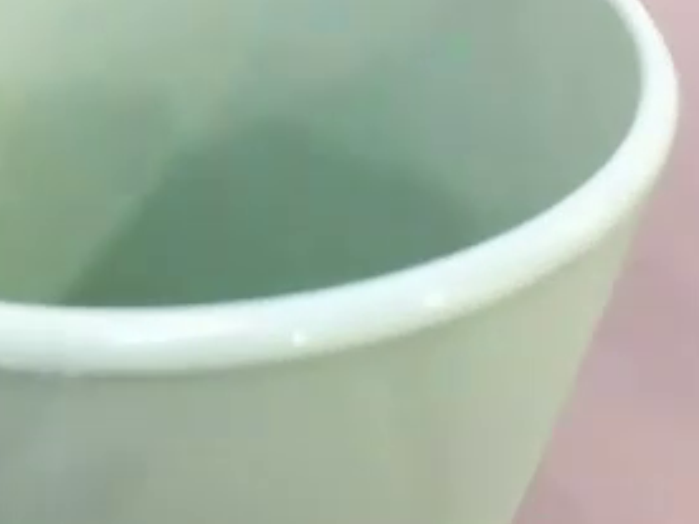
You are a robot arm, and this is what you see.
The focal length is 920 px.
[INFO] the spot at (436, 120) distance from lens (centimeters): 10.2
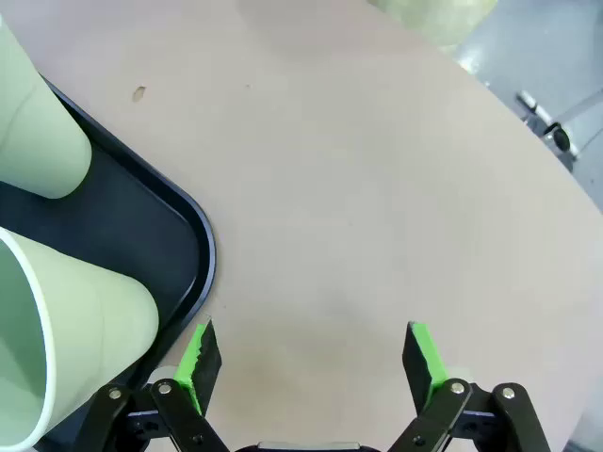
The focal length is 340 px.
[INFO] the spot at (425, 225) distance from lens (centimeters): 27.1
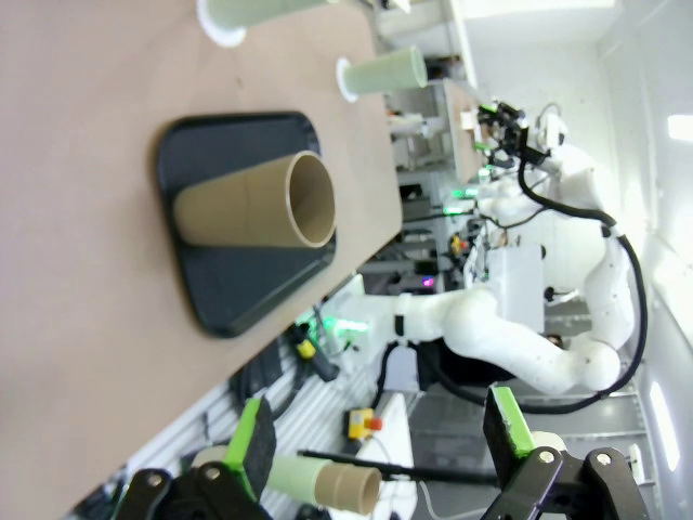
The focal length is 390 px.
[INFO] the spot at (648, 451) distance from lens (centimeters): 239.6
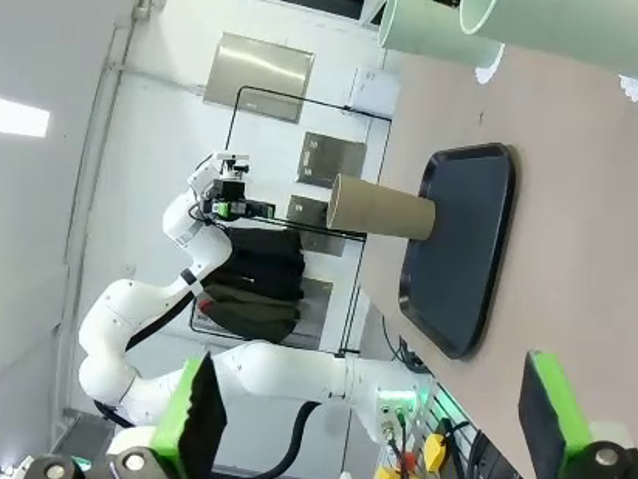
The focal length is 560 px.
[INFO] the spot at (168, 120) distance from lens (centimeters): 438.8
